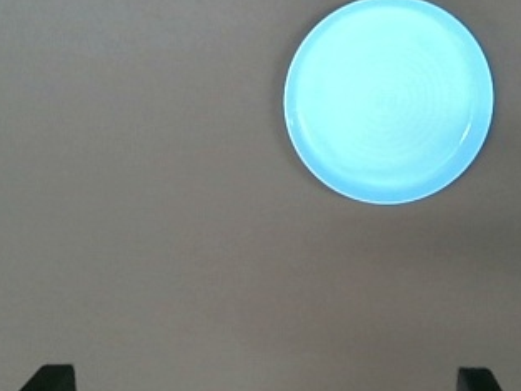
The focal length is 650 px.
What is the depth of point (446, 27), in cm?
57.0
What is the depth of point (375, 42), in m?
0.581
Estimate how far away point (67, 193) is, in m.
0.617
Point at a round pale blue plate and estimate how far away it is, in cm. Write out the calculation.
Location: (388, 95)
Edges: (285, 99), (493, 99)
Apparent span = 493 − 285 = 208 px
True span ≈ 18.6 cm
Depth = focal length × true span / apparent span = 650 × 18.6 / 208 = 58.1 cm
